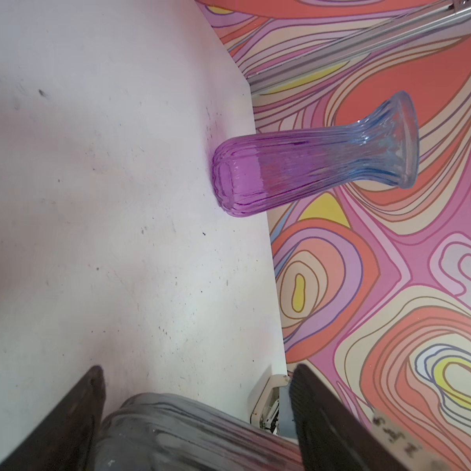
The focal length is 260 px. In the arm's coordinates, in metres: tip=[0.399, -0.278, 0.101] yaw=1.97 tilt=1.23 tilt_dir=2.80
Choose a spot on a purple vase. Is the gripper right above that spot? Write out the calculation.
Purple vase: at (271, 169)
Going straight down, the gripper lands at: (41, 366)
Gap right in the image: about 0.215 m
Gap up in the image: about 0.191 m
Image right, in the arm's axes = (cos(yaw), sin(yaw)) = (cos(1.97), sin(1.97)) = (-0.389, 0.921)
Image up, in the arm's axes = (-sin(yaw), cos(yaw)) = (-0.921, -0.389)
Move = gap right * image right + gap up * image up = 0.215 * (-0.389, 0.921) + 0.191 * (-0.921, -0.389) = (-0.260, 0.124) m
New position = tip + move = (0.399, -0.278) + (-0.260, 0.124) = (0.139, -0.154) m
Length of the move = sqrt((-0.260)^2 + 0.124^2) = 0.288 m
Lined up (within 0.02 m)? 0.288 >= 0.02, so no
